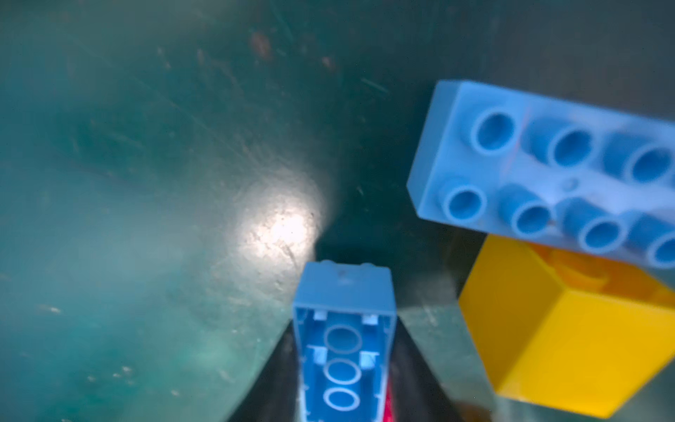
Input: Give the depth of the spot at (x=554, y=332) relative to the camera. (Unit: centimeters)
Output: 6
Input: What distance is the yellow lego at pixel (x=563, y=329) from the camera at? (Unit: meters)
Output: 0.06
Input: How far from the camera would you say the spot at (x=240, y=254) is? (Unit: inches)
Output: 4
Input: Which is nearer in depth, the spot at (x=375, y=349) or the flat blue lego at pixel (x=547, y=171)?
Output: flat blue lego at pixel (x=547, y=171)
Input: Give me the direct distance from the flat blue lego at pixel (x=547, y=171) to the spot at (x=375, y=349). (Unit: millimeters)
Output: 70
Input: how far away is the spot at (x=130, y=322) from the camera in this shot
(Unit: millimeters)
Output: 123
